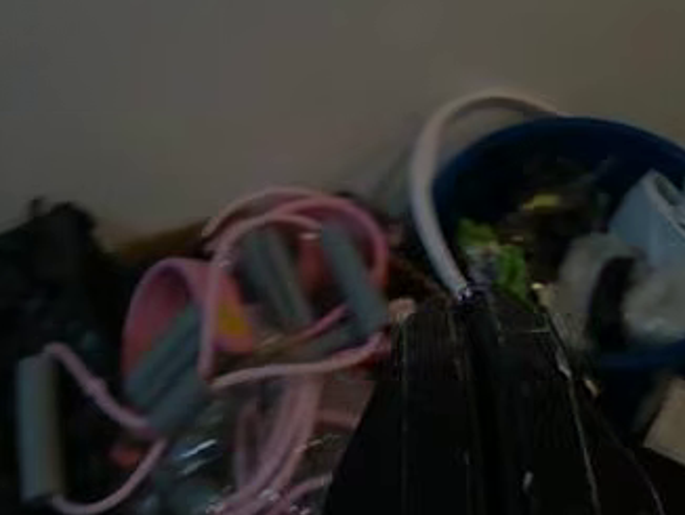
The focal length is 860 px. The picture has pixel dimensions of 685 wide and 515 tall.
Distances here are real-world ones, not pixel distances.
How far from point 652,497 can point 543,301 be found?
28.67 inches

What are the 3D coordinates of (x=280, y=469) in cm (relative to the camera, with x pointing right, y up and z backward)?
(-4.3, -15.0, -62.6)

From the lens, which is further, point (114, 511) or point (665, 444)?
point (665, 444)

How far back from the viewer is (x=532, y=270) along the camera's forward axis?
80.6cm

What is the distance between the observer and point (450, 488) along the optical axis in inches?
2.83

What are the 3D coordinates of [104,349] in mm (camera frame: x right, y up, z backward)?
(-186, -72, -698)

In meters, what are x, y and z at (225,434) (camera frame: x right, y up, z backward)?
(-0.085, -0.130, -0.653)

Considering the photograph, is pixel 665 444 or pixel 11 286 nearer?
pixel 11 286

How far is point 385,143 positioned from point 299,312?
0.788ft

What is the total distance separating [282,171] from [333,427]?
29.2 centimetres

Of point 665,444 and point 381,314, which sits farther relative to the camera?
point 665,444

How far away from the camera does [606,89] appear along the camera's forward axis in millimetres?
909

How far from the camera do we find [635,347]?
751 mm

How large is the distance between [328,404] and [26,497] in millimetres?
222

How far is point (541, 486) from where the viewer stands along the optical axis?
7.0 cm

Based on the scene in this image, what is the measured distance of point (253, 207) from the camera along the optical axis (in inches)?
32.87

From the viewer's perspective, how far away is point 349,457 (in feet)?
0.272

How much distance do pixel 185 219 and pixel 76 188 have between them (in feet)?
0.354

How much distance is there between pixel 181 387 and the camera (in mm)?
627

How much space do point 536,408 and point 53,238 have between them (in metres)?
0.737

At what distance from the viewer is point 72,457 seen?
665 millimetres
